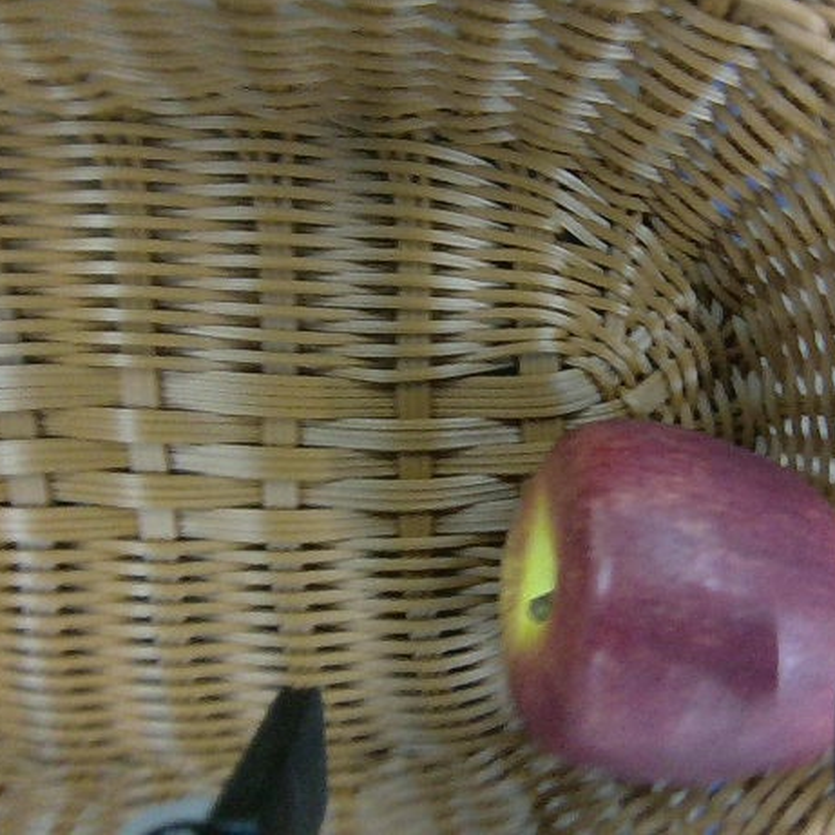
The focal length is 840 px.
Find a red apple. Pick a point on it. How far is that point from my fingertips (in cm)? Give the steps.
Where the fingertips would meet: at (576, 709), depth ≈ 16.0 cm
Red apple: at (687, 622), depth ≈ 16.8 cm
Forward = object depth − fingertip depth = 16.8 − 16.0 = 0.8 cm
Right of the fingertips ≈ 2.3 cm
Down from the fingertips ≈ -1.4 cm
Straight-line distance = √(forward² + right² + down²) = √(0.8² + 2.3² + (-1.4)²) = 2.8 cm
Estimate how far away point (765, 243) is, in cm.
20.3
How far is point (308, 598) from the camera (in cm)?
21.8
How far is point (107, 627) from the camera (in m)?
0.215
